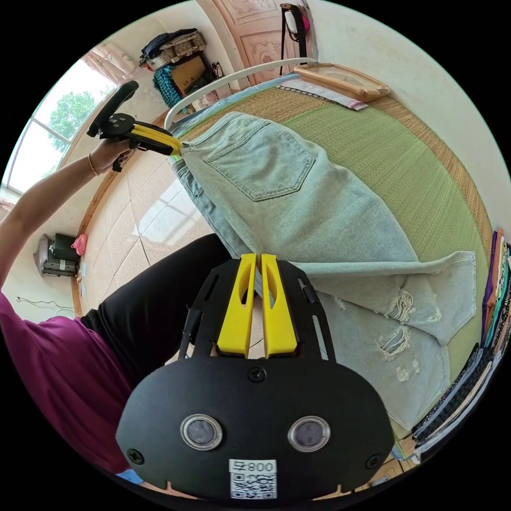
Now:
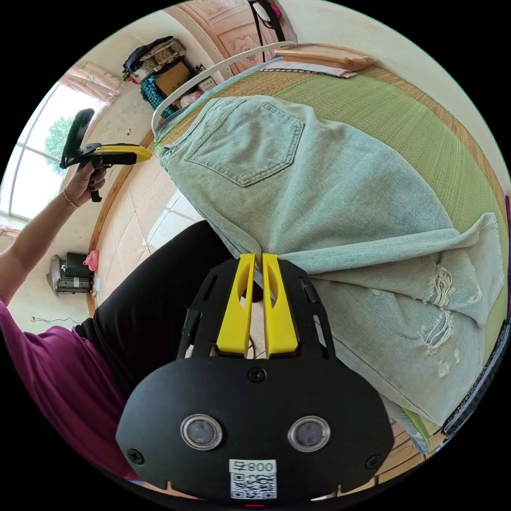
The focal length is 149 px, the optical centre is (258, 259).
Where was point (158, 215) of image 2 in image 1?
[155, 208]
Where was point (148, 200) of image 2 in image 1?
[146, 191]
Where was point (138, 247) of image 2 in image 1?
[129, 237]
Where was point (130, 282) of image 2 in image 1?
[145, 275]
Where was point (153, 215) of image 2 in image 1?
[149, 206]
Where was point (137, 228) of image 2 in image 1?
[131, 218]
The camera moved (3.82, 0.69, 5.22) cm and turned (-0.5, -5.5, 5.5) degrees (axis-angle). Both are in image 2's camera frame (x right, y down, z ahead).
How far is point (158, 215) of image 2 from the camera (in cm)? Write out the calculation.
Match in image 1: (155, 208)
Lens distortion: too large to triangulate
Depth ≈ 112.5 cm
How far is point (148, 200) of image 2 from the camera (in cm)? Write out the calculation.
Match in image 1: (146, 191)
Lens distortion: too large to triangulate
Depth ≈ 122.1 cm
